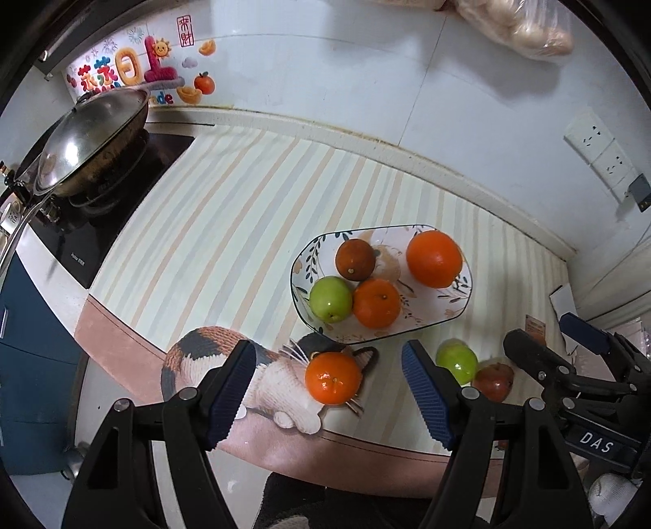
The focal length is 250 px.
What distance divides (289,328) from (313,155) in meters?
0.33

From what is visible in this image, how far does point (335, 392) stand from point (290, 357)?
0.08 meters

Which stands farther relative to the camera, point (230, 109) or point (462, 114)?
point (230, 109)

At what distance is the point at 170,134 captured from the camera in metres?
0.46

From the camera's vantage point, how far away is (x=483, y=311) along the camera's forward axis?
1.182ft

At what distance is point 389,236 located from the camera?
371 millimetres

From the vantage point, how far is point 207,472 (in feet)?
0.14

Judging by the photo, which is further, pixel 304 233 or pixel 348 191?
pixel 348 191

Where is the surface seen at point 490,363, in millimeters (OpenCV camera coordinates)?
(268, 143, 326)

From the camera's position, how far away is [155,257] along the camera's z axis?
340mm

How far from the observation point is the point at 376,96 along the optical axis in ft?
1.13

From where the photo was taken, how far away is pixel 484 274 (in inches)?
15.33

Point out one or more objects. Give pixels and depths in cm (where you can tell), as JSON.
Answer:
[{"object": "green apple", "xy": [330, 299], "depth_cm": 28.4}, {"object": "dark brown fruit", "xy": [355, 259], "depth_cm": 30.8}, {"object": "tangerine", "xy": [376, 303], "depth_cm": 29.0}, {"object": "oval floral plate", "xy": [301, 261], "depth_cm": 33.5}, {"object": "lidded wok", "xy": [90, 138]}, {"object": "red apple", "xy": [493, 381], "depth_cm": 26.4}]

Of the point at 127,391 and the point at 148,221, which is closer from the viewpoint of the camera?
the point at 127,391

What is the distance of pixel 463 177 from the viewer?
0.42 metres

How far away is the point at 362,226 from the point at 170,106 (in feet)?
1.98

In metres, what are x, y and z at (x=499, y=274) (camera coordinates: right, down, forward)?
(0.328, -0.002, 0.393)

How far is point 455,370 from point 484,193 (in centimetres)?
36.4
